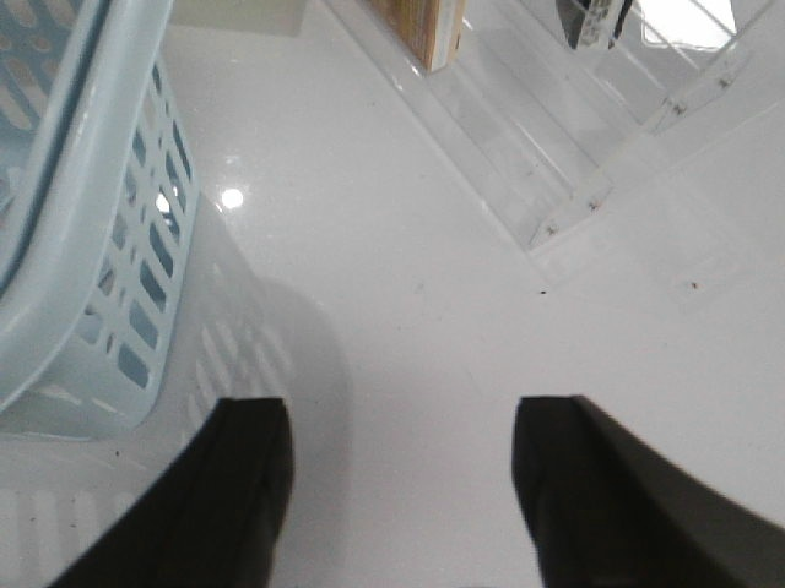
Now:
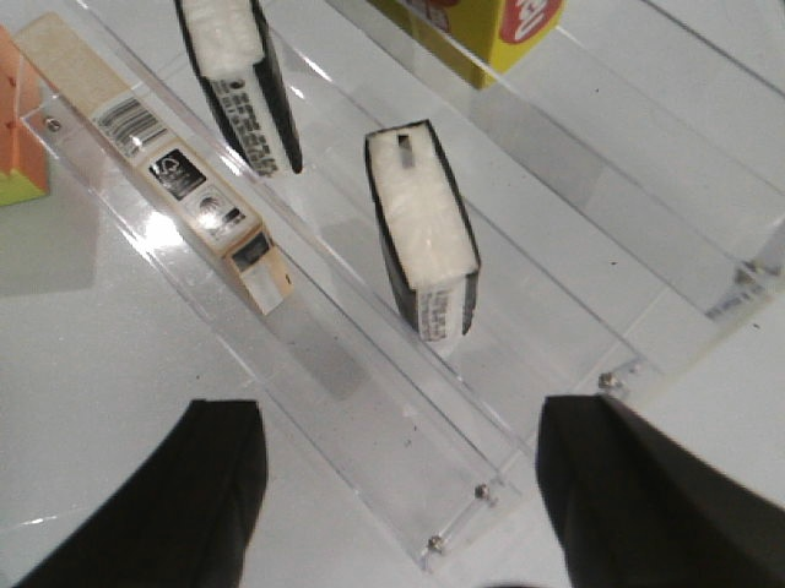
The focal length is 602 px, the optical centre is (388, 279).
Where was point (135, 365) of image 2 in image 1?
[324, 87]
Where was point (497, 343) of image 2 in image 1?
[612, 126]
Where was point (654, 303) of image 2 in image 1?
[746, 123]
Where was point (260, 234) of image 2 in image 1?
out of view
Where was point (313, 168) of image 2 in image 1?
out of view
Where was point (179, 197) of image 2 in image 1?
out of view
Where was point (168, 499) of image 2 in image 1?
on the gripper
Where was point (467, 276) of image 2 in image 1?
out of view
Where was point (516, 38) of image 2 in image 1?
out of view
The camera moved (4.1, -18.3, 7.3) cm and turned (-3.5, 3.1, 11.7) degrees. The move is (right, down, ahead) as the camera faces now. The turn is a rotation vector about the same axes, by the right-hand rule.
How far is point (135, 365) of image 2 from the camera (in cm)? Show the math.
In image 1: (324, 87)
Lens distortion: small
Corrected for the turn = (324, 87) rotated by (3.5, -3.1, -11.7) degrees = (247, 65)
Disparity in y = 65 − 365 = -300 px
Pixels from centre = 65 − 279 = -214 px
Depth = (focal length × move down − pixels from centre × move ahead) / disparity = (602 × (-18.3) − (-214) × 7.3) / (-300) = (-11016.6 − (-1562.2)) / (-300) = -9454.4 / (-300) = 31.5 cm
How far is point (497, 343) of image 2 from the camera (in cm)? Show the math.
In image 1: (612, 126)
Lens distortion: small
Corrected for the turn = (612, 126) rotated by (3.5, -3.1, -11.7) degrees = (541, 50)
Disparity in y = 50 − 343 = -293 px
Pixels from centre = 50 − 279 = -229 px
Depth = (focal length × move down − pixels from centre × move ahead) / disparity = (602 × (-18.3) − (-229) × 7.3) / (-293) = (-11016.6 − (-1671.7)) / (-293) = -9344.9 / (-293) = 31.9 cm
